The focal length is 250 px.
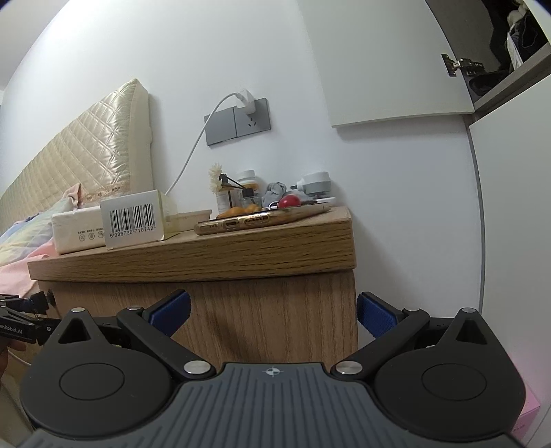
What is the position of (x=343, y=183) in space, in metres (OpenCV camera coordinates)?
(0.155, -0.103, 0.546)

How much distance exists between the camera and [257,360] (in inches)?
5.92

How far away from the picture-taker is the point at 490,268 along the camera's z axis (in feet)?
1.388

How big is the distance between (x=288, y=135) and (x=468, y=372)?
583mm

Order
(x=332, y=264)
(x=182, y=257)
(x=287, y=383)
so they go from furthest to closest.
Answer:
1. (x=182, y=257)
2. (x=332, y=264)
3. (x=287, y=383)

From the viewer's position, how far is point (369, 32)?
44.9cm

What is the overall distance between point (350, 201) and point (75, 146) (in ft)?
2.724

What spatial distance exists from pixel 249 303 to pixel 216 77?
658 mm

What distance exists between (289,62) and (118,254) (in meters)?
0.597

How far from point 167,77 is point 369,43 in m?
0.577

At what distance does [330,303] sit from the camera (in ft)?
0.434

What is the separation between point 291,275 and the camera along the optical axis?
13.6 cm

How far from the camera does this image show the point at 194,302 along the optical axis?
0.157 metres

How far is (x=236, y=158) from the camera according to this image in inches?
23.99

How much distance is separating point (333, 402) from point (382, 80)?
1.995 ft

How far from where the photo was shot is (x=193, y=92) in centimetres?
62.1

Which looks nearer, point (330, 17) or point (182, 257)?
point (182, 257)

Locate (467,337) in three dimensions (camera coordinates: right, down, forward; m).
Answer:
(0.071, 0.039, 0.068)

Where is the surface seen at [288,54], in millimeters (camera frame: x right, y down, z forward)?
(39, -442, 539)

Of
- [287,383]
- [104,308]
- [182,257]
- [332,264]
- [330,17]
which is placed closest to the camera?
[287,383]

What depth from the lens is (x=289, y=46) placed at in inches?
21.04

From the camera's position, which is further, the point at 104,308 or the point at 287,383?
the point at 104,308

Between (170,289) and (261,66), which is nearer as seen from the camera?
(170,289)
